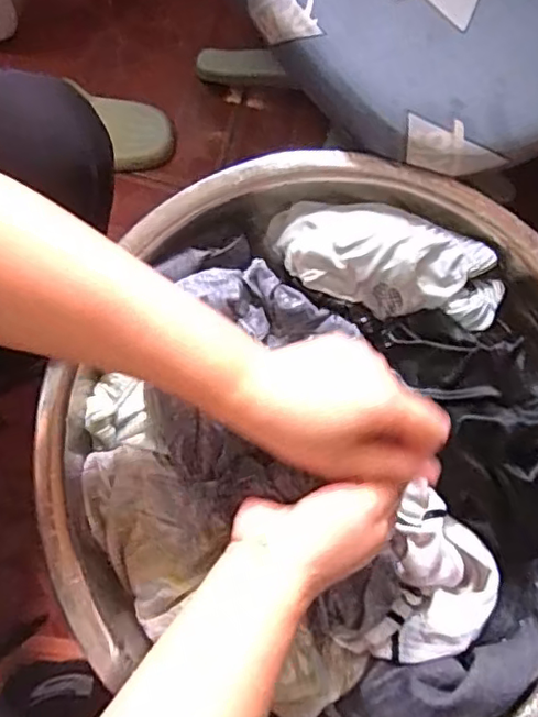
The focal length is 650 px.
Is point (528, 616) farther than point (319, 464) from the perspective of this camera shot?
Yes

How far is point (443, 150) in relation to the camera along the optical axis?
1.388ft

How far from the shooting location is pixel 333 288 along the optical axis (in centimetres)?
46.0

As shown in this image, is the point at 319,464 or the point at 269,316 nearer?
the point at 319,464

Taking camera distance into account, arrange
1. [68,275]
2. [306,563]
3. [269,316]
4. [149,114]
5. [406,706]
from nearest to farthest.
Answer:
1. [68,275]
2. [306,563]
3. [406,706]
4. [269,316]
5. [149,114]

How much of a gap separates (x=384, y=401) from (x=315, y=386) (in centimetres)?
3.7

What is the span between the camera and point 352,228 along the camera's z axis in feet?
1.482

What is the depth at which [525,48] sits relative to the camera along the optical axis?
16.52 inches

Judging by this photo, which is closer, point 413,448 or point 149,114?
point 413,448

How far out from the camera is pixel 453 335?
17.78 inches

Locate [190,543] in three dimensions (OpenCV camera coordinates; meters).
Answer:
(-0.049, 0.108, 0.421)

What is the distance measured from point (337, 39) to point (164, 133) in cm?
42.2

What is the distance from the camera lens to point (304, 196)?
0.465 m

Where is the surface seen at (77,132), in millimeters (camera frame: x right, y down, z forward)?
(-121, -143, 384)

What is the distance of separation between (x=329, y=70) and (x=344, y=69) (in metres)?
0.011

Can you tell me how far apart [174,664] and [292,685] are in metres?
0.108

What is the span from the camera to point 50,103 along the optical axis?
0.371 m

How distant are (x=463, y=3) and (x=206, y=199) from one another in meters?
0.230

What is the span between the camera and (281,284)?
45.7 cm

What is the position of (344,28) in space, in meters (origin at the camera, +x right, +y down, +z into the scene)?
(0.053, -0.230, 0.418)

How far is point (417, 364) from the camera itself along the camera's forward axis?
1.494ft

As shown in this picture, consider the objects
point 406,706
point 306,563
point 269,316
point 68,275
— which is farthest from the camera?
point 269,316

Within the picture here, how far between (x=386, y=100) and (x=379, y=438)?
0.727ft
